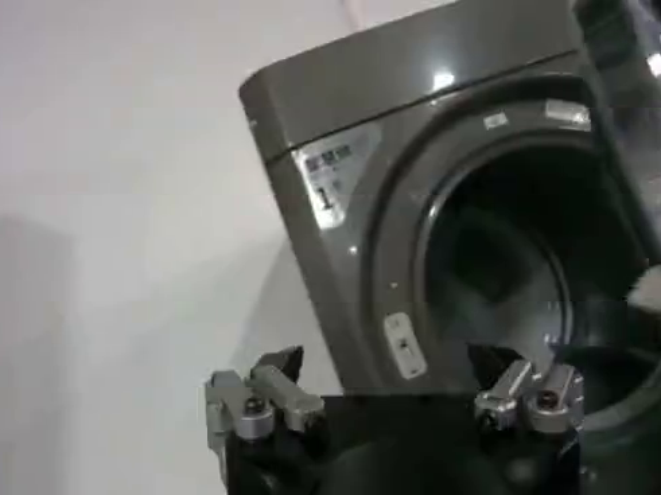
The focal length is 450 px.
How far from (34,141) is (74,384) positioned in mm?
733

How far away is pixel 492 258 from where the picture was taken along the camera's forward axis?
62.3cm

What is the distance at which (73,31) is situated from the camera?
1473 millimetres

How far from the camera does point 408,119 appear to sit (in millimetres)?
588

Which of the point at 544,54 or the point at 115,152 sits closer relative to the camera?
the point at 544,54

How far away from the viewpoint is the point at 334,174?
58.9 cm

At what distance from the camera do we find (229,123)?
54.93 inches

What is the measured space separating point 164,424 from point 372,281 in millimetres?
934

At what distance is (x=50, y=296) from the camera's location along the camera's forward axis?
1.312 m

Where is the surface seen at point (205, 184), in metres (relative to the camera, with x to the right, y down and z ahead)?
(-0.369, -0.187, 1.358)

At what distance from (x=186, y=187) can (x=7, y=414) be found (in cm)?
77.5

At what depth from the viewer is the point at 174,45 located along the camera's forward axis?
1.451 m

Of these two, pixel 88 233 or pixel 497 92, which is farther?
pixel 88 233

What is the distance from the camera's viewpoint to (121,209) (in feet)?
4.434

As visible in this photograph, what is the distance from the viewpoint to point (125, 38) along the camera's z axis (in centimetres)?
146.2

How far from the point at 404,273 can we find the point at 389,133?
18.8 centimetres

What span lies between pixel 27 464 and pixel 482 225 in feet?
4.370

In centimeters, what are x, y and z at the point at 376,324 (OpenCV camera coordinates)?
(5.9, 9.7, 55.3)

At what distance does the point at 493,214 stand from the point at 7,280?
1352 millimetres

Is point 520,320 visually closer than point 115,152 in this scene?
Yes

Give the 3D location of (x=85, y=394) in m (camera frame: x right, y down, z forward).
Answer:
(-0.660, 0.399, 1.253)
